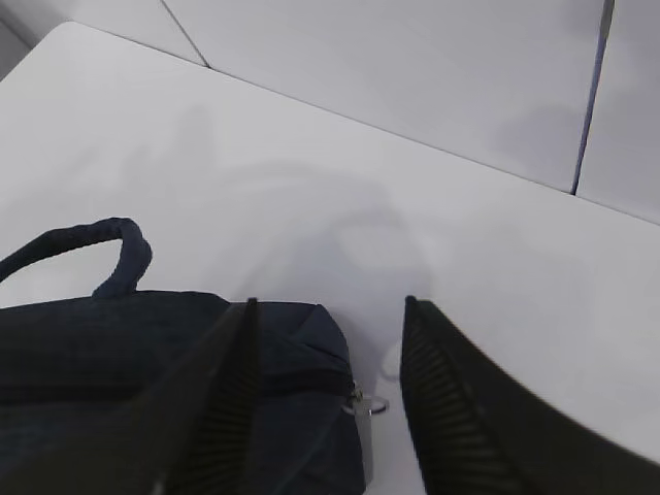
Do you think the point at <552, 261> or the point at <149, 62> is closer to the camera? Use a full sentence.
Of the point at <552, 261> and the point at <149, 62>, the shallower in depth is the point at <552, 261>.
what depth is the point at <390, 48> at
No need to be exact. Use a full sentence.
Looking through the camera, the point at <390, 48> is about 35 centimeters away.
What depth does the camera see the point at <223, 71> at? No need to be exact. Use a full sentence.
The z-distance from the camera to the point at <223, 71> is 56 centimeters.
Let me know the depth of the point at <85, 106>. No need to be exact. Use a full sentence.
The distance from the camera to the point at <85, 106> is 61 centimeters.
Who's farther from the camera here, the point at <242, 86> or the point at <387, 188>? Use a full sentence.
Ranking the point at <242, 86> and the point at <387, 188> by depth, the farther comes out as the point at <242, 86>.
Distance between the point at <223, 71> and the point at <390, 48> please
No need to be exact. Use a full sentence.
The point at <223, 71> and the point at <390, 48> sit about 27 centimeters from each other.
